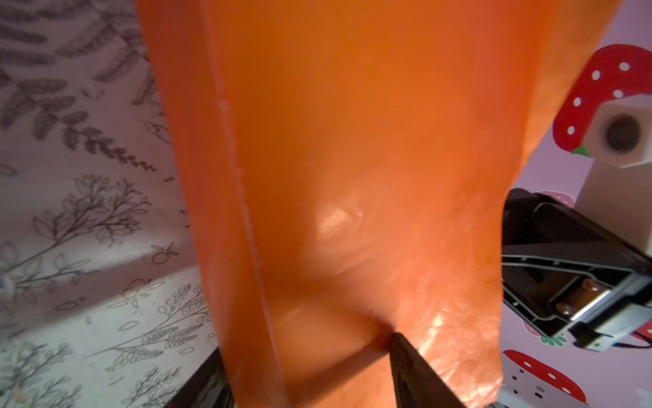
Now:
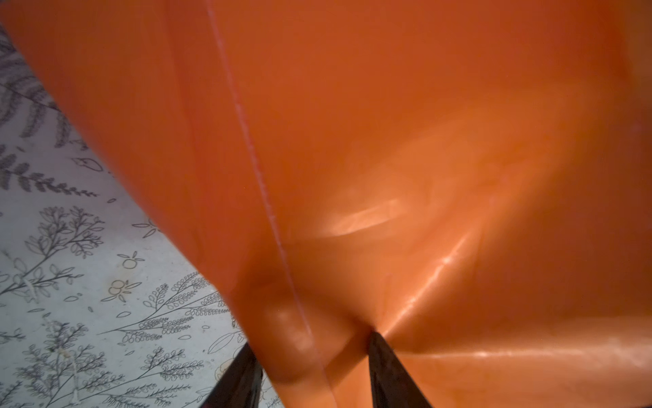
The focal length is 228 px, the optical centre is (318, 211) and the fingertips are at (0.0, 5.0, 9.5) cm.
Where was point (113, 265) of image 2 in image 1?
[141, 259]
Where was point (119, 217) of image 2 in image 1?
[169, 200]
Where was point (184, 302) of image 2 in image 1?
[201, 305]
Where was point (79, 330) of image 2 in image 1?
[58, 355]
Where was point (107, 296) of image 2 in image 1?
[118, 301]
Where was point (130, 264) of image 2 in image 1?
[161, 258]
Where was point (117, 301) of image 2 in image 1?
[128, 307]
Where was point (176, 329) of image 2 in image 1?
[181, 341]
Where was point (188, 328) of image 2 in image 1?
[194, 339]
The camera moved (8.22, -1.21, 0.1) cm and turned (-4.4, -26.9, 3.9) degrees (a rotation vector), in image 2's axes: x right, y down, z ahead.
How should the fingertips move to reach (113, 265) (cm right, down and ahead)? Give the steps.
Match in image 1: (141, 259)
Lens distortion: small
Corrected for the turn = (141, 259) rotated by (4.4, 26.9, -3.9) degrees = (277, 240)
Parallax in x = 277 - 113 = 164 px
Pixels from centre = 277 - 318 = -41 px
Depth = (focal length * move right - pixels from centre * move ahead) / parallax = (228 * 8.22 - (-41) * 0.1) / 164 = (1874.16 - (-4.1)) / 164 = 1878.26 / 164 = 11.5 cm
Right of the camera: about -10.3 cm
Down from the camera: about 2.5 cm
From the fingertips = (right, down, depth) - fingertips = (-10.3, 2.5, 11.5) - (0.0, 5.0, 9.5) = (-10.3, -2.5, 2.0) cm
Between the fingers? no
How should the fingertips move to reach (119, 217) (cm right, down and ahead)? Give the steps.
Match in image 1: (169, 200)
Lens distortion: small
Corrected for the turn = (169, 200) rotated by (4.4, 26.9, -3.9) degrees = (292, 191)
Parallax in x = 292 - 119 = 173 px
Pixels from centre = 292 - 318 = -26 px
Depth = (focal length * move right - pixels from centre * move ahead) / parallax = (228 * 8.22 - (-26) * 0.1) / 173 = (1874.16 - (-2.6)) / 173 = 1876.76 / 173 = 10.8 cm
Right of the camera = (x - centre x) * depth / focal length = (119 - 318) * 10.8 / 228 = -9.4 cm
Down from the camera = (y - centre y) * depth / focal length = (217 - 211) * 10.8 / 228 = 0.3 cm
From the fingertips = (right, down, depth) - fingertips = (-9.4, 0.3, 10.8) - (0.0, 5.0, 9.5) = (-9.4, -4.7, 1.3) cm
Between the fingers? no
